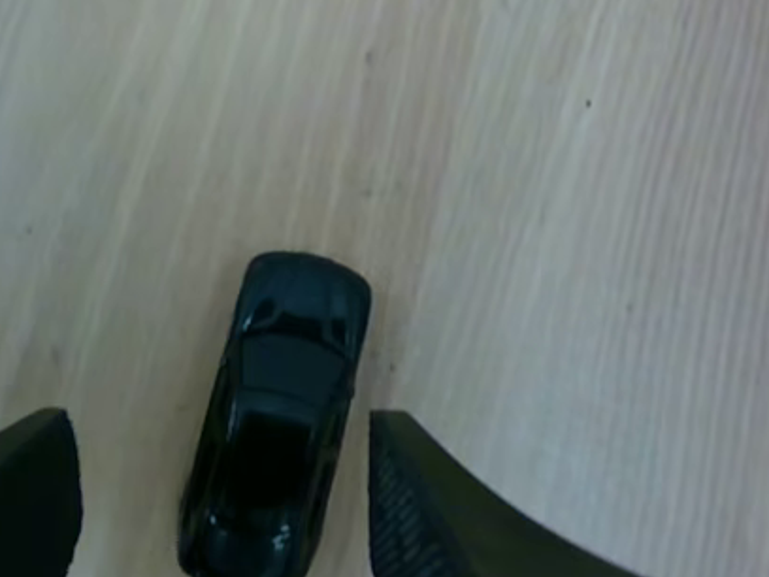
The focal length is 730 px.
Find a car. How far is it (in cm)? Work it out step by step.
Pixel: (272, 423)
Edges: (208, 410), (339, 443)
Size in pixels = sqrt((339 - 208)**2 + (443 - 410)**2) = 135 px
True size ~ 2.6 cm
Depth = focal length * true size / size in pixels = 730 * 2.6 / 135 = 14.1 cm
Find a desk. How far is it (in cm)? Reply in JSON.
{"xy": [543, 63], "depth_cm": 17.3}
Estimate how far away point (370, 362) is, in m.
0.16
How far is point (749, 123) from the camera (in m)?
0.17
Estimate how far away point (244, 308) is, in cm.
14.9
